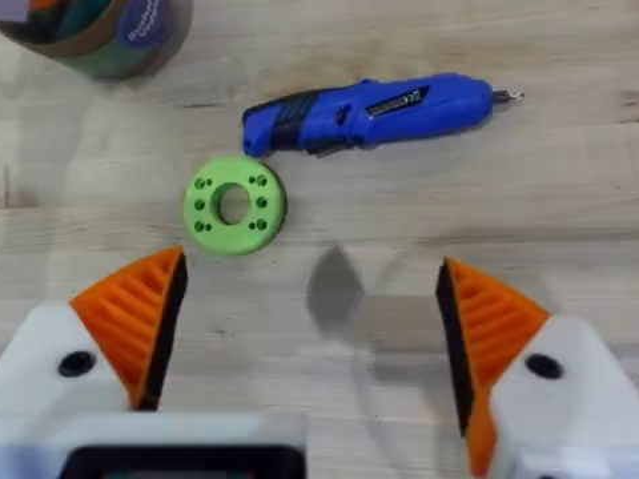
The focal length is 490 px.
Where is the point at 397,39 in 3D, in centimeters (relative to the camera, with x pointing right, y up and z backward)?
(6.8, 17.6, -42.8)

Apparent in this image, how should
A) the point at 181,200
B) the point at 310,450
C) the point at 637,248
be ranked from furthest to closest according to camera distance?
the point at 181,200, the point at 310,450, the point at 637,248

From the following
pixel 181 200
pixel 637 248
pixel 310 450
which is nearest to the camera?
pixel 637 248

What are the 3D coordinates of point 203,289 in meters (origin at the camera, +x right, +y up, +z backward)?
(-0.107, -0.046, -0.442)

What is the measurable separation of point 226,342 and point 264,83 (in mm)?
240

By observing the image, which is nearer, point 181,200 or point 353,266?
point 353,266

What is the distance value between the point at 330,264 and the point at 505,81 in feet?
0.691

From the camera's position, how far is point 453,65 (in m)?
0.418

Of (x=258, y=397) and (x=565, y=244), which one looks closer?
(x=565, y=244)

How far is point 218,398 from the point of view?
43.4 centimetres

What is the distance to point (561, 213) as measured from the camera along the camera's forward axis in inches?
15.61

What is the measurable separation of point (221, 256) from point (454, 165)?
8.60 inches

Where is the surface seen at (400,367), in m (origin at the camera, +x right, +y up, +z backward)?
(0.066, -0.107, -0.409)

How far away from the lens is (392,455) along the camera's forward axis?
406 millimetres

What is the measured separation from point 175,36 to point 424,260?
0.317 metres

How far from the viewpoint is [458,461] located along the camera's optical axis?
0.398m

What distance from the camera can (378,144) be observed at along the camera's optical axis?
0.423 meters

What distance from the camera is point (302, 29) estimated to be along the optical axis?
442 millimetres

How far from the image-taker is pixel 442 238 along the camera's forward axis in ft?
1.346

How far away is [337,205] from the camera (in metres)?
0.427

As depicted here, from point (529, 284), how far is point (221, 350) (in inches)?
10.47

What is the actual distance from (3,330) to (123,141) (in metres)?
0.226
